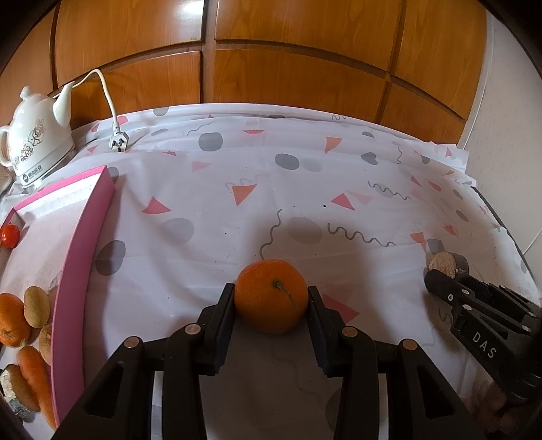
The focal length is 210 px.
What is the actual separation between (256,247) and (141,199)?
12.2 cm

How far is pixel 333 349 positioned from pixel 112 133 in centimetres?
45.4

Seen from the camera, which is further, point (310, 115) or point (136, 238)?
point (310, 115)

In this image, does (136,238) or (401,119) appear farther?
(401,119)

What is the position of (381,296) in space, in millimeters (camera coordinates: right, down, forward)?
(83, 45, 133)

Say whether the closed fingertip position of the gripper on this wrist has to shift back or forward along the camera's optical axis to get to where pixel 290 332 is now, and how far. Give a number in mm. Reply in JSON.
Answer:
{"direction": "back", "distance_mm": 20}

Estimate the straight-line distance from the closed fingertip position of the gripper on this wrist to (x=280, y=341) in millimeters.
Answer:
35

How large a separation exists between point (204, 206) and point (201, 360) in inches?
5.34

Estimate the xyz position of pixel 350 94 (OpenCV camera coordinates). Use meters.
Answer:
(0.174, -0.303, 0.345)

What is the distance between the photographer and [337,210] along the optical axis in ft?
0.65

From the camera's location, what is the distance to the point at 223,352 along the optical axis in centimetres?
7.7

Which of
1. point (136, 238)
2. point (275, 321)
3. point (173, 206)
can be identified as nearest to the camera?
point (275, 321)

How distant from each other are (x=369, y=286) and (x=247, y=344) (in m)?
0.10

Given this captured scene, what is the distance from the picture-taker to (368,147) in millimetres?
277

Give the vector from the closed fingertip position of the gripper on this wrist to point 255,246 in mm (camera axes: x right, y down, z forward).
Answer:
(-10, -27, 21)

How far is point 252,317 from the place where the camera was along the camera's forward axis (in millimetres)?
96

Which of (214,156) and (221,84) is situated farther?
(221,84)

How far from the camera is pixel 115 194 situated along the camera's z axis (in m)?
0.16

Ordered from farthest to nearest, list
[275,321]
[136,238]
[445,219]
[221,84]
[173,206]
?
[221,84] > [445,219] > [173,206] > [136,238] > [275,321]

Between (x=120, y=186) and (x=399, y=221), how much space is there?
11.96 inches

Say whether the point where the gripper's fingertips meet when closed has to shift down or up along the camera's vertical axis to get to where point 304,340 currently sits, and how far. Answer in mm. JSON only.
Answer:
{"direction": "down", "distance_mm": 25}

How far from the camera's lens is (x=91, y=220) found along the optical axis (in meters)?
0.12

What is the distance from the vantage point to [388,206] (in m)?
0.22

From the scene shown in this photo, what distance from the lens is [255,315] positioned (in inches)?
3.74

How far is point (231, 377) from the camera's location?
0.09m

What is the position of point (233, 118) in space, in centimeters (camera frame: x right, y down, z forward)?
(-6.1, -20.2, 31.5)

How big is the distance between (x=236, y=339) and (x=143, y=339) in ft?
0.18
